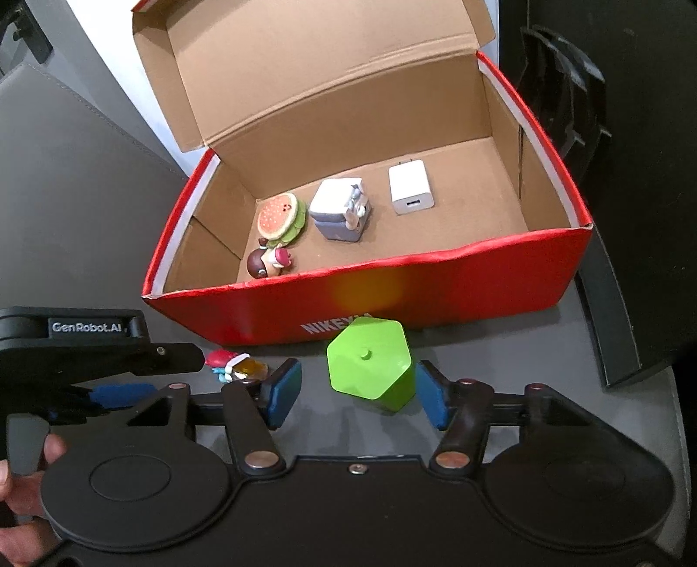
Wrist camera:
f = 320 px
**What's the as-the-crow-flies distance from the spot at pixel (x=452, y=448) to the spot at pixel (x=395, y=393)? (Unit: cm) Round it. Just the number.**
14

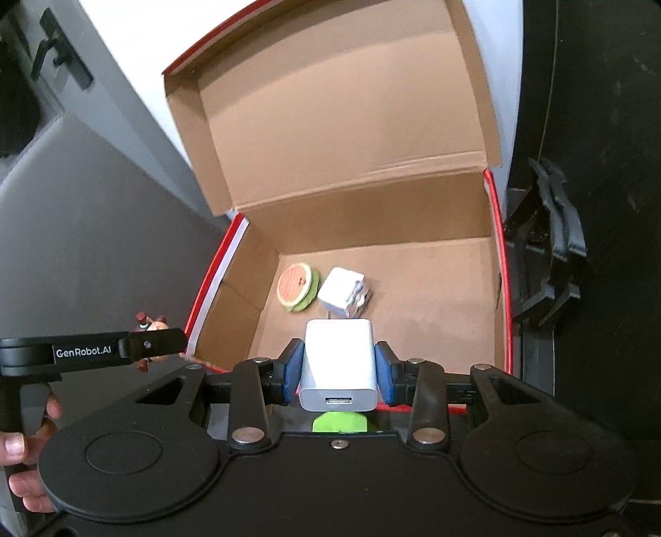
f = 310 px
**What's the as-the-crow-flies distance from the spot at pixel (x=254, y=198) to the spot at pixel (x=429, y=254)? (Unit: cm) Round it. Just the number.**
23

